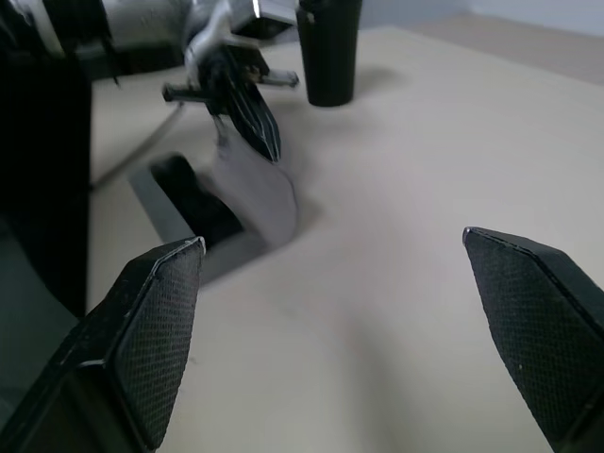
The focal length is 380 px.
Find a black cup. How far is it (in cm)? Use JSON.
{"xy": [327, 23], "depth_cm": 40.6}
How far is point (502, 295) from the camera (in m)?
0.083
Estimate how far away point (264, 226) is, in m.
0.300
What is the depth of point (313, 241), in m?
0.280
